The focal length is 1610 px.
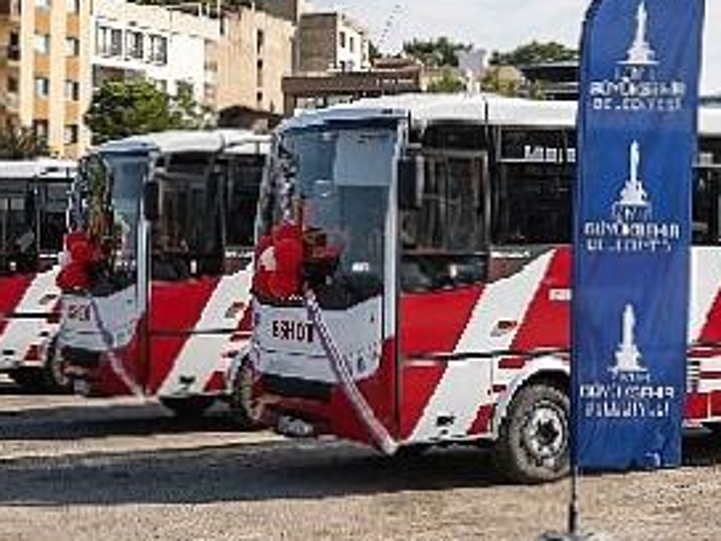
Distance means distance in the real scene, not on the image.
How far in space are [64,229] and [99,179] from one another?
66.4 inches

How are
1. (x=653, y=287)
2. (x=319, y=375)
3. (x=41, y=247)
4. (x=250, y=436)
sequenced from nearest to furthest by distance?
(x=653, y=287)
(x=319, y=375)
(x=250, y=436)
(x=41, y=247)

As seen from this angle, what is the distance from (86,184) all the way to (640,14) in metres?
8.85

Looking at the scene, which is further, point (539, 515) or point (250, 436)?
point (250, 436)

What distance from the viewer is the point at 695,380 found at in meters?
14.2

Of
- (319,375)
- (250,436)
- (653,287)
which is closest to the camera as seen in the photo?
(653,287)

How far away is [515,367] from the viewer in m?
13.0

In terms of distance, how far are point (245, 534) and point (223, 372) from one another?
20.1 ft

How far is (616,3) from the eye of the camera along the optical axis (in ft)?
34.4

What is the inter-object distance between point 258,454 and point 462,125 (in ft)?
14.1

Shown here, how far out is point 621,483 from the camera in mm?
13547

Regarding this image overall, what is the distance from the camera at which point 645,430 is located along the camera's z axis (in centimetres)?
1115

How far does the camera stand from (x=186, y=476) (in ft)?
45.9

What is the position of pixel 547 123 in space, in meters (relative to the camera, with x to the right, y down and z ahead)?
(1.55, -1.22, 13.21)

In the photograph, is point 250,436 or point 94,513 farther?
point 250,436

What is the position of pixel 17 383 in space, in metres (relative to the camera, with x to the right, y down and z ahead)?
(-4.76, 1.56, 22.52)

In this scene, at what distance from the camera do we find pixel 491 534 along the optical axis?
36.6 ft

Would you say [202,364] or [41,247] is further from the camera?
[41,247]

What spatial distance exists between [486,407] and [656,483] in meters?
1.76

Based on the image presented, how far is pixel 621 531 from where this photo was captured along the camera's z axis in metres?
11.3

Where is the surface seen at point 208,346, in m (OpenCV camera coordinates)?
(-1.60, 0.79, 17.02)

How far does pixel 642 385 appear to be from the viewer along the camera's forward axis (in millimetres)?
11075

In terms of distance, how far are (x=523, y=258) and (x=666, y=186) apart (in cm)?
231
